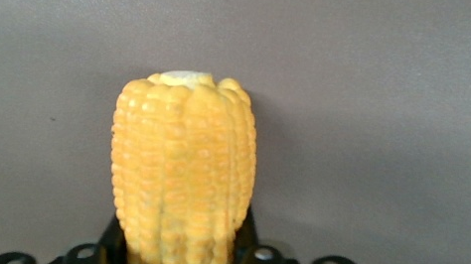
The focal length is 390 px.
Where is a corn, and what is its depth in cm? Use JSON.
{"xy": [183, 141], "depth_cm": 12.2}
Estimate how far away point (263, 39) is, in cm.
16.6
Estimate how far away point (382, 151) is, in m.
0.166
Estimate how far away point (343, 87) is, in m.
0.165
